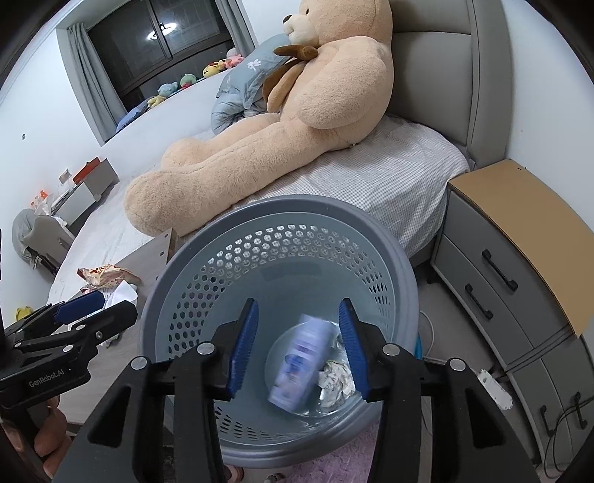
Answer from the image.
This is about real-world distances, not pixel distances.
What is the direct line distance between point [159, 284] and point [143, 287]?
The actual distance between point [159, 284] and point [143, 287] is close to 8.7 cm.
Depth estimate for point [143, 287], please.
In this image, the depth of point [143, 287] is roughly 27.6 cm.
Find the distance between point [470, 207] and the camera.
The distance between the lens and point [470, 207] is 41.7 cm.
